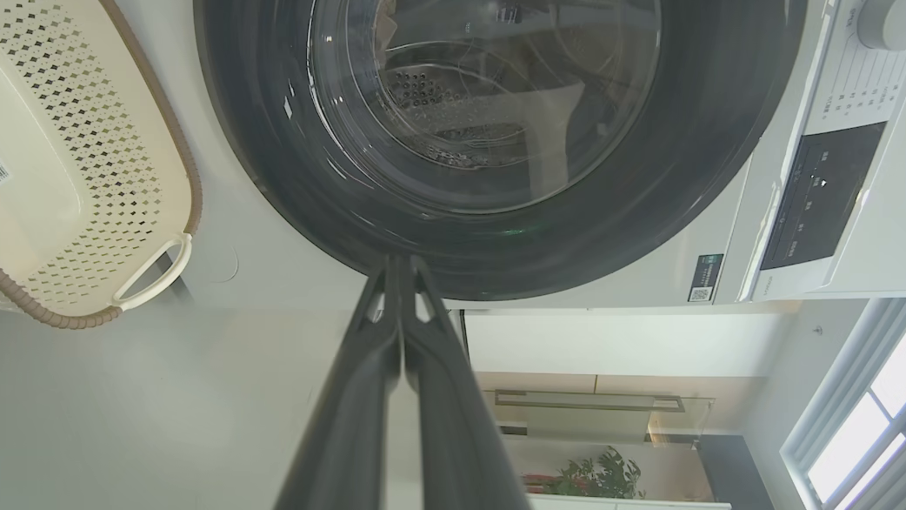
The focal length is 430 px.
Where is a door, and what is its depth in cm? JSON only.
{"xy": [251, 102], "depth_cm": 39.2}
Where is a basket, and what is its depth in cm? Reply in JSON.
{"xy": [52, 83], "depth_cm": 41.5}
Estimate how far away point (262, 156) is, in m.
0.414
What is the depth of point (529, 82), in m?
0.409
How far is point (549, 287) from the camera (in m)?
0.432
